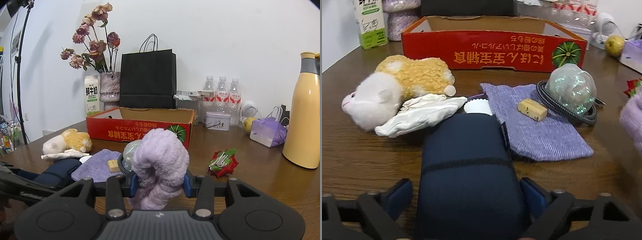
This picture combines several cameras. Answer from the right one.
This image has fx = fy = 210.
[request] Okay, the purple mat @ x=537, y=128 versus the open red cardboard box @ x=492, y=54: which one's closer to the camera?
[reply] the purple mat
[request] Give the 3D distance separating the purple mat @ x=537, y=128 and the white crumpled cloth @ x=421, y=113. [cm]
[reply] about 12.1cm
